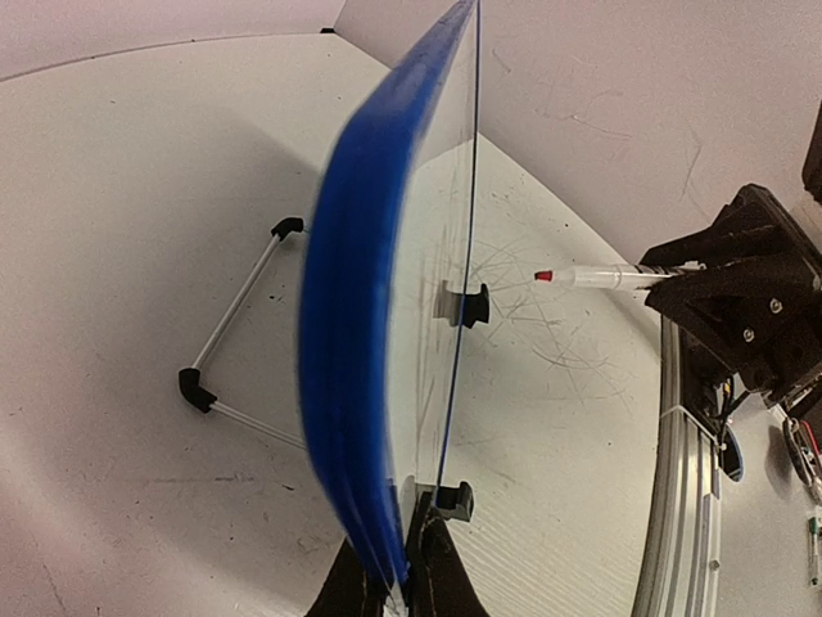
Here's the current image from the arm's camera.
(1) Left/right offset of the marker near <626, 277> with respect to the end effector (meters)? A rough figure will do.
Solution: The arm's lateral step to align the jaws with the marker near <626, 277> is 0.09 meters to the right.
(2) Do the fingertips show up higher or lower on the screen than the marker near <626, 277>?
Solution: In the image, the fingertips appear lower than the marker near <626, 277>.
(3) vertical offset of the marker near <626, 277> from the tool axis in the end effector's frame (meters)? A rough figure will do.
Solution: Seen from the wrist camera, the marker near <626, 277> sits off the gripper axis vertically, at 0.03 meters up.
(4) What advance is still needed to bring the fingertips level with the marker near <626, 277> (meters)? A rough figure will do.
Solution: Counting only the direction the gripper points, the marker near <626, 277> is ahead of the jaw tips by 0.08 meters.
